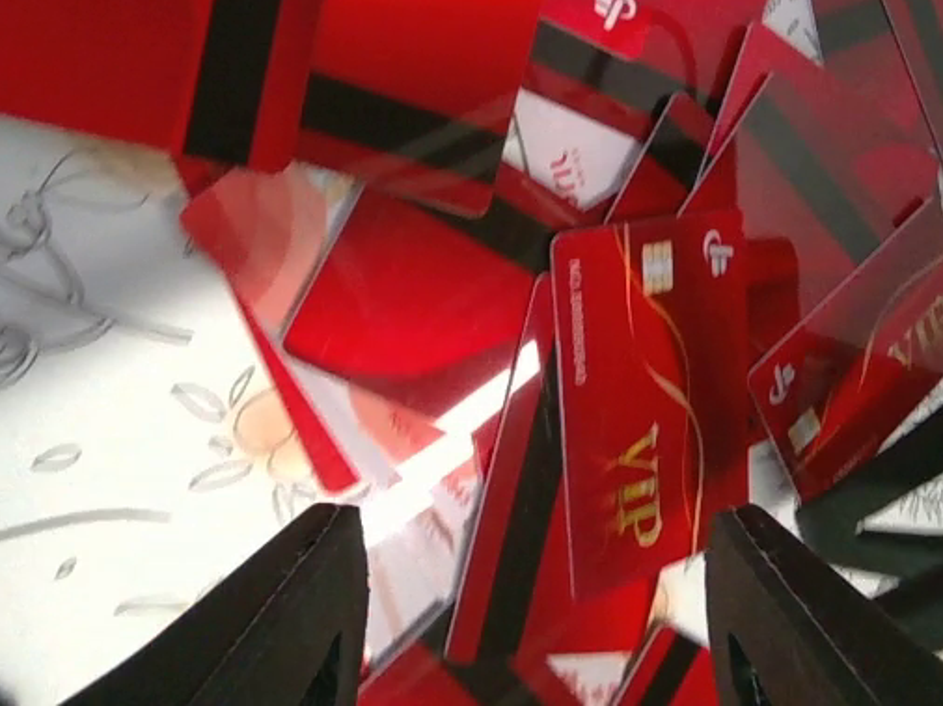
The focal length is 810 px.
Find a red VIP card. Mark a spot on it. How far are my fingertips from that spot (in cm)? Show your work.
Where the fingertips would meet: at (540, 548), depth ≈ 9.5 cm
Red VIP card: at (651, 276), depth ≈ 18.4 cm
Ahead = object depth - fingertip depth = 18.4 - 9.5 = 8.9 cm
Right of the fingertips ≈ 2.7 cm
Down from the fingertips ≈ -3.0 cm
Straight-line distance = sqrt(ahead^2 + right^2 + down^2) = sqrt(8.9^2 + 2.7^2 + (-3.0)^2) = 9.8 cm
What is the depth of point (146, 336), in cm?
14.1
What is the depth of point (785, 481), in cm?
21.8
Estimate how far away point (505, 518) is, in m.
0.175
